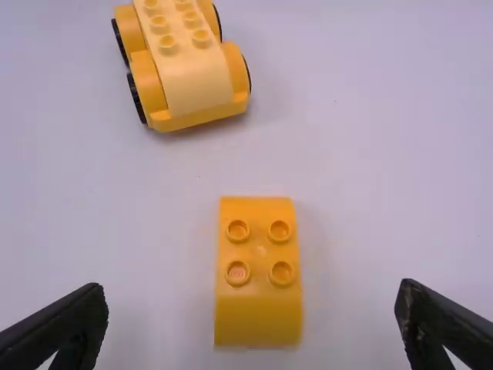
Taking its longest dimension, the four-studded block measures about 0.057 m.
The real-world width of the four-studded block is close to 0.030 m.
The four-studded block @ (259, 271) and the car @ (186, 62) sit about 0.098 m from each other.
